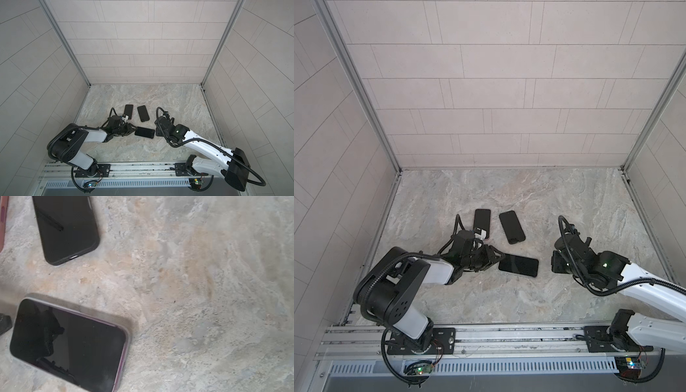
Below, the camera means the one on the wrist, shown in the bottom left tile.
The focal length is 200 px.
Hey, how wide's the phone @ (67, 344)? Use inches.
3.0
